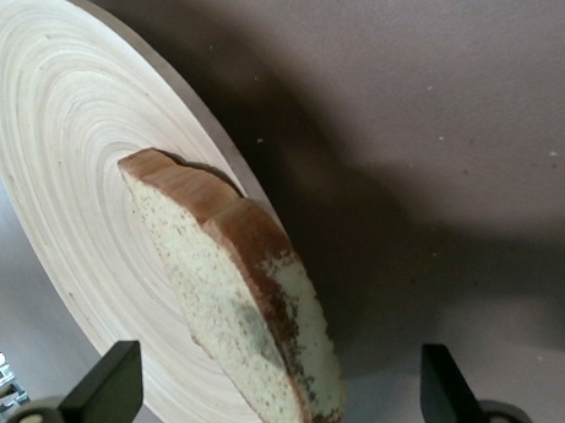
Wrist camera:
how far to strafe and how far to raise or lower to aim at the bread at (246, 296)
0.010 m to the left, then 0.027 m up.
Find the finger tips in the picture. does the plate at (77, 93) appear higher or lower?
Higher.
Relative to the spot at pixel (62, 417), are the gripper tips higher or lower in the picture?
Higher.
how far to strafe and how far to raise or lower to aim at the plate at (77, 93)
0.115 m to the left, then 0.095 m up.
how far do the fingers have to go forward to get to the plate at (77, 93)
0.099 m.
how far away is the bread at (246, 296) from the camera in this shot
0.143 m.
